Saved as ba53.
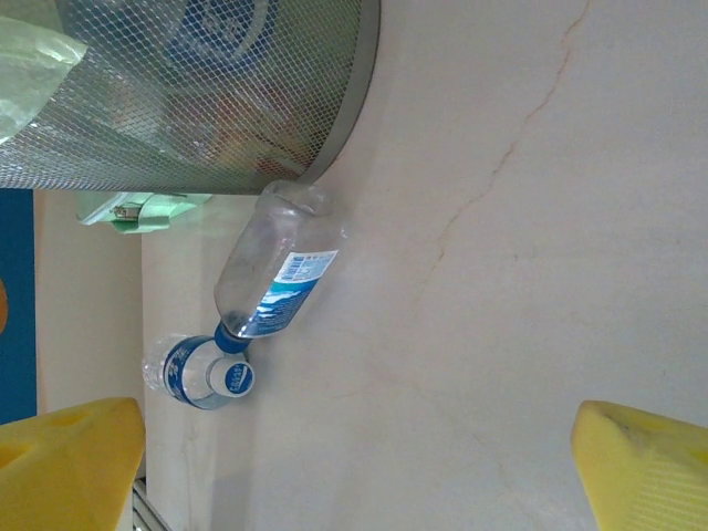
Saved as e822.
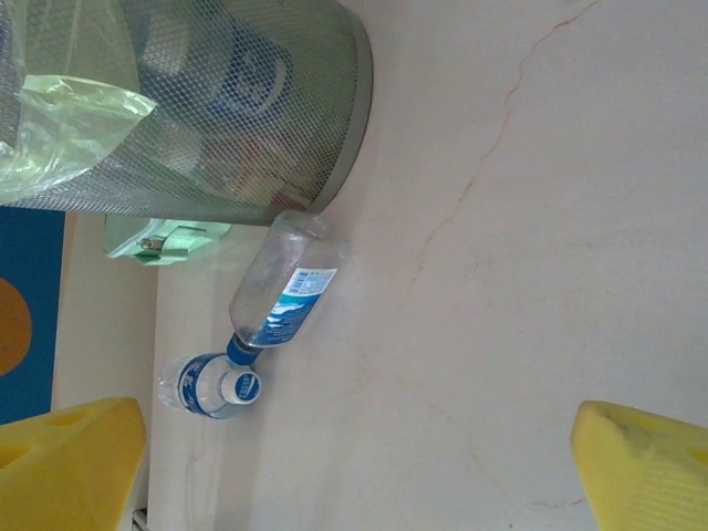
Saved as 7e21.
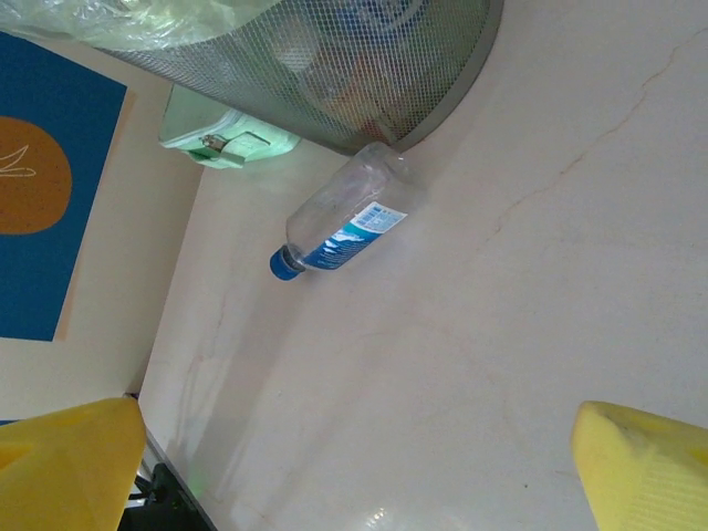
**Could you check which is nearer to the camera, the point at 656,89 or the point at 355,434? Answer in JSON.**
{"value": "point at 656,89"}

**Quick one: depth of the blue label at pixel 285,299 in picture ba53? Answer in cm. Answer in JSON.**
{"value_cm": 30.1}

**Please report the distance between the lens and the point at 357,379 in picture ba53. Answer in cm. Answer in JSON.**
{"value_cm": 29.2}

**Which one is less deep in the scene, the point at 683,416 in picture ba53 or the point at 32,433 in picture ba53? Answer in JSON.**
{"value": "point at 32,433 in picture ba53"}

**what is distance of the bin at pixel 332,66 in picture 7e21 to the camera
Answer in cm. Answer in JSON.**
{"value_cm": 28.9}

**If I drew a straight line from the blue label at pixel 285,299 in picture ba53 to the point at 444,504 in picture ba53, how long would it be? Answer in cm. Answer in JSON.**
{"value_cm": 15.9}

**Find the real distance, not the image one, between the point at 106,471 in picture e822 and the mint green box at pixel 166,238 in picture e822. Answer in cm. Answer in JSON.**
{"value_cm": 46.6}

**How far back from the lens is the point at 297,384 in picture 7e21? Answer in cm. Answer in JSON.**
{"value_cm": 41.0}

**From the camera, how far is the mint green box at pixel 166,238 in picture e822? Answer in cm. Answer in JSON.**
{"value_cm": 51.0}

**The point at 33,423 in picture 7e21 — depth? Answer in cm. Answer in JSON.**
{"value_cm": 7.8}

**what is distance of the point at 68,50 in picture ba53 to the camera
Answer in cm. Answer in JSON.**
{"value_cm": 16.9}

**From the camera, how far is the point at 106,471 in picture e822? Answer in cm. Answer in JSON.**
{"value_cm": 8.3}

